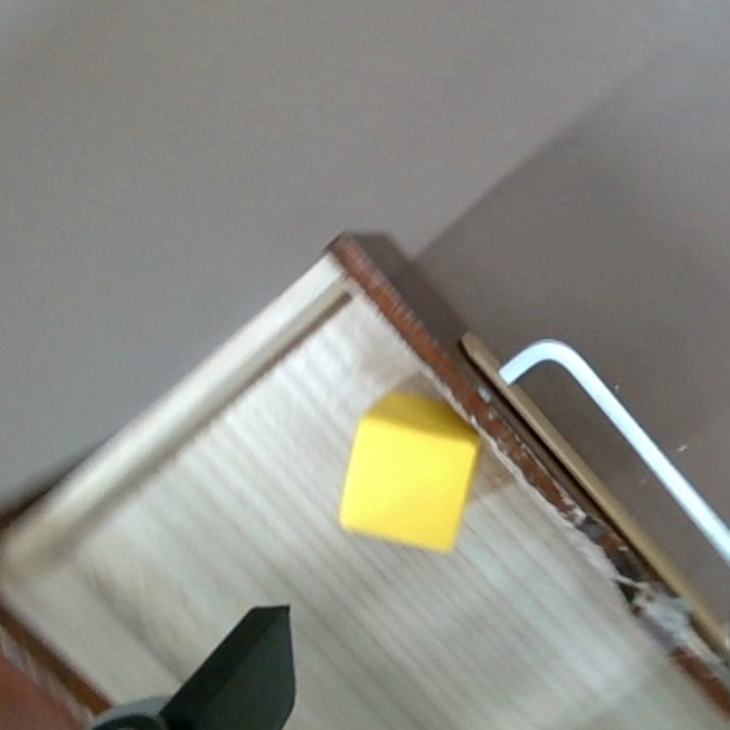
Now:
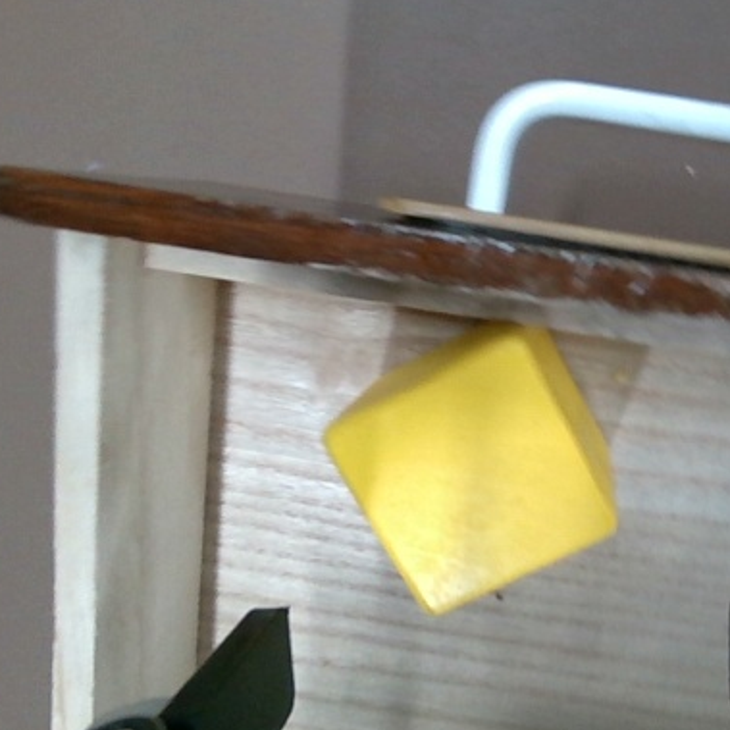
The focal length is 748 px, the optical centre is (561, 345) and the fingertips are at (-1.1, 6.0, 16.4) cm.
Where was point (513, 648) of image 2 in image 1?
[340, 563]
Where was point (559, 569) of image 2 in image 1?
[397, 545]
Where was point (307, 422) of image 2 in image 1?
[336, 382]
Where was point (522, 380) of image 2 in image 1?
[462, 463]
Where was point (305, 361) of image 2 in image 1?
[361, 352]
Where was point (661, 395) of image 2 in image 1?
[509, 501]
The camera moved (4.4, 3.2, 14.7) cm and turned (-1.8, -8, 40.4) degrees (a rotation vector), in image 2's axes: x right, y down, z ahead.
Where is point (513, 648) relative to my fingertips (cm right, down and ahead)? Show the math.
Same point in image 1: (340, 563)
Lens distortion: small
Corrected for the turn = (340, 563) rotated by (1.8, 8, -40.4) degrees = (622, 590)
Disparity in x = 622 - 513 = 109 px
Pixels from centre = 622 - 561 = 61 px
Depth = (focal length * move right - pixels from centre * move ahead) / disparity = (748 * 4.4 - 61 * 14.7) / 109 = (3291.2 - 896.7) / 109 = 2394.5 / 109 = 22.0 cm
Right of the camera = (x - centre x) * depth / focal length = (513 - 561) * 22.0 / 748 = -1.4 cm
Down from the camera = (y - centre y) * depth / focal length = (648 - 345) * 22.0 / 748 = 8.9 cm
From the fingertips = (right, down, depth) - fingertips = (-1.4, 8.9, 22.0) - (-1.1, 6.0, 16.4) = (-0.3, 2.9, 5.6) cm
Between the fingers? no
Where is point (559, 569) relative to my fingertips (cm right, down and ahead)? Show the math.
Same point in image 1: (397, 545)
Lens distortion: small
Corrected for the turn = (397, 545) rotated by (1.8, 8, -40.4) degrees = (653, 543)
Disparity in x = 653 - 559 = 94 px
Pixels from centre = 653 - 561 = 92 px
Depth = (focal length * move right - pixels from centre * move ahead) / disparity = (748 * 4.4 - 92 * 14.7) / 94 = (3291.2 - 1352.4) / 94 = 1938.8 / 94 = 20.6 cm
Right of the camera = (x - centre x) * depth / focal length = (559 - 561) * 20.6 / 748 = -0.1 cm
Down from the camera = (y - centre y) * depth / focal length = (569 - 345) * 20.6 / 748 = 6.2 cm
From the fingertips = (right, down, depth) - fingertips = (-0.1, 6.2, 20.6) - (-1.1, 6.0, 16.4) = (1.0, 0.2, 4.2) cm
Between the fingers? no
